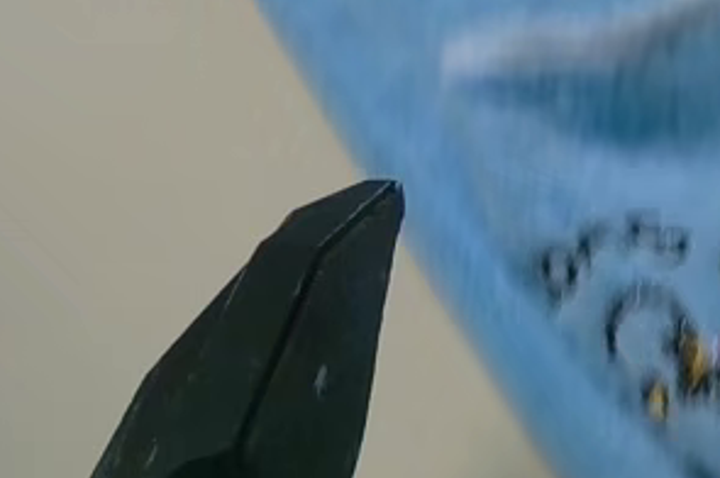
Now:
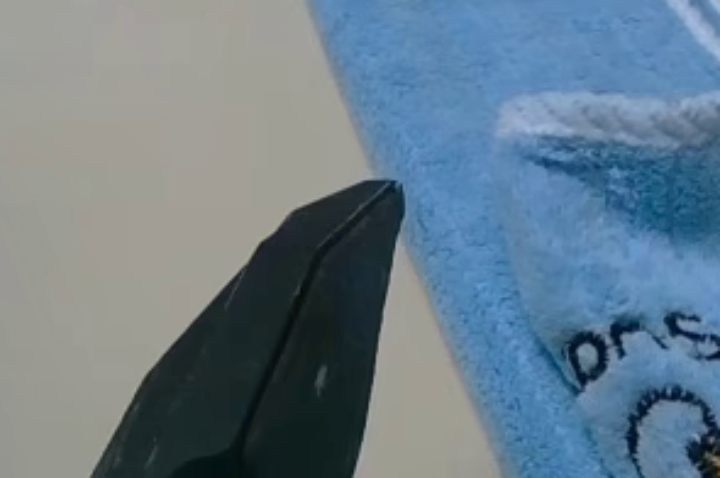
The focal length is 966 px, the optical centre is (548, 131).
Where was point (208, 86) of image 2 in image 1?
[150, 59]
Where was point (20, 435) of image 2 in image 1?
[34, 423]
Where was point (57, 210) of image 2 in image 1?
[25, 205]
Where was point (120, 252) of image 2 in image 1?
[95, 236]
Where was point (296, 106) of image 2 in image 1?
[240, 66]
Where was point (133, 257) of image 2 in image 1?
[108, 239]
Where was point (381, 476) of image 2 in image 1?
[380, 407]
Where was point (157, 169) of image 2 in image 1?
[115, 149]
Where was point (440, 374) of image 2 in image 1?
[420, 304]
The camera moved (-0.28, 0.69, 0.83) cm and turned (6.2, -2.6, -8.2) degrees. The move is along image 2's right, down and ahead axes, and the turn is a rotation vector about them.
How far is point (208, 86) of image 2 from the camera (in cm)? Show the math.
Match in image 1: (150, 59)
Lens distortion: small
With the camera's turn undone = (150, 59) rotated by (-6.2, 2.6, 8.2) degrees = (209, 112)
Disparity in y = 112 − 86 = 26 px
Pixels from centre = 112 − 131 = -19 px
Depth = (focal length × move down − pixels from centre × move ahead) ÷ disparity = (966 × 0.69 − (-19) × 0.83) ÷ 26 = (666.54 − (-15.77)) ÷ 26 = 682.31 ÷ 26 = 26.2 cm
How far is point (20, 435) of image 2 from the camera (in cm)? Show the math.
Match in image 1: (34, 423)
Lens distortion: small
With the camera's turn undone = (34, 423) rotated by (-6.2, 2.6, 8.2) degrees = (28, 457)
Disparity in y = 457 − 435 = 22 px
Pixels from centre = 457 − 131 = 326 px
Depth = (focal length × move down − pixels from centre × move ahead) ÷ disparity = (966 × 0.69 − 326 × 0.83) ÷ 22 = (666.54 − 270.58) ÷ 22 = 395.96 ÷ 22 = 18.0 cm
